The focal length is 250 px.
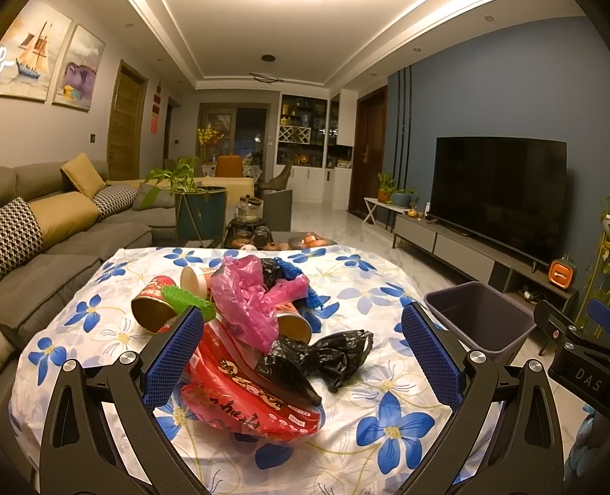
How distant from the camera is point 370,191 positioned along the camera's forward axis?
12.708ft

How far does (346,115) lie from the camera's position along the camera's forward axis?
416.6 cm

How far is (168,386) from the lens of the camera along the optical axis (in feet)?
0.217

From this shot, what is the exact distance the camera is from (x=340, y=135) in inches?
169.60

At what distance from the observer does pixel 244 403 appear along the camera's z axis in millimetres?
164

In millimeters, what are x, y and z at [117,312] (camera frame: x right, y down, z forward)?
(-300, 106, 293)

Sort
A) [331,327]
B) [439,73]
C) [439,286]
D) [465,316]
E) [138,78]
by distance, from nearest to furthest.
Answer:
1. [331,327]
2. [465,316]
3. [439,286]
4. [439,73]
5. [138,78]

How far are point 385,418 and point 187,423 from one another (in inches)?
8.51

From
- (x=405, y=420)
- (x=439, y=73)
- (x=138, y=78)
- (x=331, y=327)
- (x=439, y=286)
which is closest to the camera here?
(x=405, y=420)

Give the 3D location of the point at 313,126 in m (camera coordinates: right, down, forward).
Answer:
(0.178, -2.597, 4.744)

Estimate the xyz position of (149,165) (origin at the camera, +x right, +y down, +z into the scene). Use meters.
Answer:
(-2.506, -1.308, 3.170)

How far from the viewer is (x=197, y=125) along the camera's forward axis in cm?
436.4

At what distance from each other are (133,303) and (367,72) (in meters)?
4.036

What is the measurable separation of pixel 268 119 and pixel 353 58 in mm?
2335

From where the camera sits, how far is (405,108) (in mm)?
2664

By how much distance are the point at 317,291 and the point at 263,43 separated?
366.8cm

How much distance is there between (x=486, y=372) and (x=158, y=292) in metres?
0.355

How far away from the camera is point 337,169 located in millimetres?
4524

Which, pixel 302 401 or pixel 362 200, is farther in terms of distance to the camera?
pixel 362 200

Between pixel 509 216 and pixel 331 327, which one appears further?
pixel 509 216

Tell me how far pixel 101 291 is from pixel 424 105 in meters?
3.214

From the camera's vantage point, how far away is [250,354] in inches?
9.67

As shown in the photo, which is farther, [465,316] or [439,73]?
[439,73]
